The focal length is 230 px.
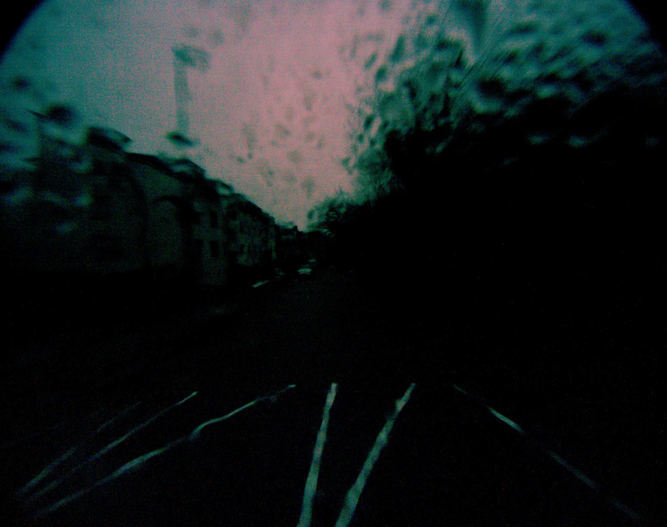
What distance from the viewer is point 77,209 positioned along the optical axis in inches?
611

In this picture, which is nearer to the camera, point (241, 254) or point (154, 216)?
point (154, 216)

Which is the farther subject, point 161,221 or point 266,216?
point 266,216

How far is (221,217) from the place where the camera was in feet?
75.4

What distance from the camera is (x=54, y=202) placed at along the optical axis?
50.7 feet

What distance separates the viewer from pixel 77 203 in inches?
610

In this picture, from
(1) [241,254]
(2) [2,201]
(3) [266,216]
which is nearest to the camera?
(2) [2,201]

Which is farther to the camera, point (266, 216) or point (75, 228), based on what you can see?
point (266, 216)

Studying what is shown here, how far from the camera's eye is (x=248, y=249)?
31.2 m

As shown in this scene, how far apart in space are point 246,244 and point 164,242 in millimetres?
13049

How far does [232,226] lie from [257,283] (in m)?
12.1

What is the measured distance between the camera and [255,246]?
3402cm

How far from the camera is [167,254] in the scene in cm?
1741

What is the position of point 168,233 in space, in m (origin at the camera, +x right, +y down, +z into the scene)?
(-12.32, -2.39, 17.31)

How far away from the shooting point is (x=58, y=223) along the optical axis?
15546mm

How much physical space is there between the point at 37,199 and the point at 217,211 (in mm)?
10823

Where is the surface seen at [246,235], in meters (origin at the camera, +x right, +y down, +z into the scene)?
(-11.42, -3.95, 30.37)

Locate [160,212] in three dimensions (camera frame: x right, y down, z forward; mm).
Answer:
(-12756, -3911, 17195)

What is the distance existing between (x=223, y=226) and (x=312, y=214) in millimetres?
52581

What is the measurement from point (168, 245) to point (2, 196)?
10.1 meters

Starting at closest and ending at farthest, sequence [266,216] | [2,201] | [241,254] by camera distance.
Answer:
[2,201]
[241,254]
[266,216]

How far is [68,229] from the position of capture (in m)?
15.6

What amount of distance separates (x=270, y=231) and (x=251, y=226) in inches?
442
